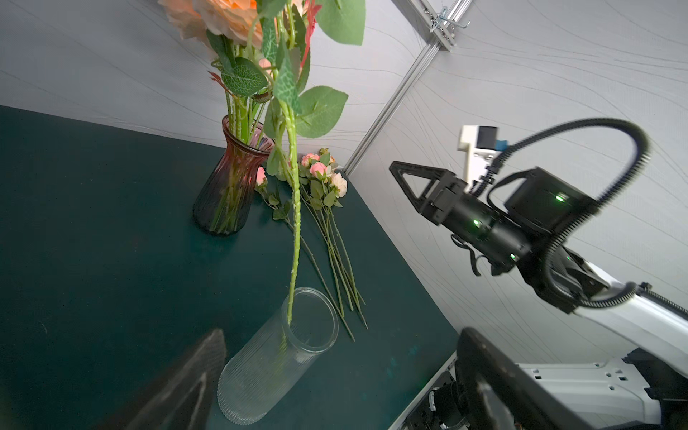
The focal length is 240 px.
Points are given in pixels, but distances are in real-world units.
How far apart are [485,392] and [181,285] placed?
0.442 meters

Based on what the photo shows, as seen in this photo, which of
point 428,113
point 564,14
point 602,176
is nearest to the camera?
point 602,176

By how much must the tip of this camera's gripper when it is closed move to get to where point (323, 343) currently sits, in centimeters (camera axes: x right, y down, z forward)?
(-1.7, 8.5, 16.1)

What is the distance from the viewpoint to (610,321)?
306mm

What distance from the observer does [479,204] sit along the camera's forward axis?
1.059 feet

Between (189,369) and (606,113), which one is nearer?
(189,369)

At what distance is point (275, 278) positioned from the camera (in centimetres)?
49.9

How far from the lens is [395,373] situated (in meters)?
0.503

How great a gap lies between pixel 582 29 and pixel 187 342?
103.7cm

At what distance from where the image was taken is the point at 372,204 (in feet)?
3.301

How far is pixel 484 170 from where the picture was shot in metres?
0.330

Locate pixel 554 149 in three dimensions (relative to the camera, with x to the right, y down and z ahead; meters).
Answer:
(0.548, -0.136, 0.613)

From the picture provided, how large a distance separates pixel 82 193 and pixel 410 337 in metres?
0.716

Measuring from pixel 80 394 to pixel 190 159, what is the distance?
17.73 inches

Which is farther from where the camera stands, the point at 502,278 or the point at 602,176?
the point at 502,278

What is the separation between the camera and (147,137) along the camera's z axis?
1.849 ft

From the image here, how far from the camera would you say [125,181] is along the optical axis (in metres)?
0.461

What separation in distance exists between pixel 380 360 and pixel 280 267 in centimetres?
28.2

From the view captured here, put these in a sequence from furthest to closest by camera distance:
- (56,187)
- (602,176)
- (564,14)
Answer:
(564,14)
(602,176)
(56,187)

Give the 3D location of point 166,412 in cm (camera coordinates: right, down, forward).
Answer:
(-4.6, 5.1, 6.4)

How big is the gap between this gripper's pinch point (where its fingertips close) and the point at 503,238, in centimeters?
30.0

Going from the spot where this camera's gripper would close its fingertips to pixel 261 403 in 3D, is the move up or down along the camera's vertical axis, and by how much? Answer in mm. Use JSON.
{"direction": "down", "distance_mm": 175}

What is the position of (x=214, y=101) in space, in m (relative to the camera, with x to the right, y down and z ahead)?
(-0.317, -0.250, 0.613)

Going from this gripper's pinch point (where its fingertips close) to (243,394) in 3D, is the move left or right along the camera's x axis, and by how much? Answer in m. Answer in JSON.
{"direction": "left", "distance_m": 0.116}

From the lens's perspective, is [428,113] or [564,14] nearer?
[564,14]

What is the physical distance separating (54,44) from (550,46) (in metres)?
1.084

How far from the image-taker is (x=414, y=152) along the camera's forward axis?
89.0 cm
